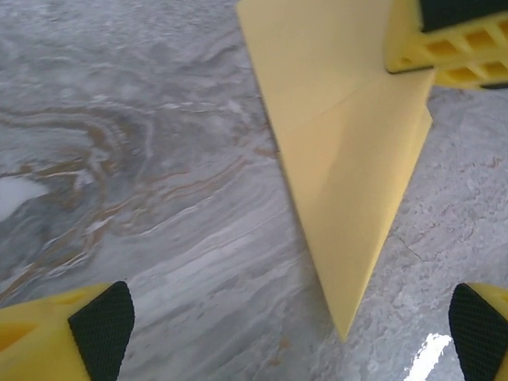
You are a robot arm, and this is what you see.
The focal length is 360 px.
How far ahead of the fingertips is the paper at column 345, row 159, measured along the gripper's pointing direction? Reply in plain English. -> To be level with the paper at column 345, row 159, the gripper must still advance 2.9 inches.
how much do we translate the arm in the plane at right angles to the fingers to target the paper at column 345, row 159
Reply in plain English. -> In the plane normal to the approach direction, the tool must move to align with the paper at column 345, row 159 by 0.9 inches right and 0.3 inches up.
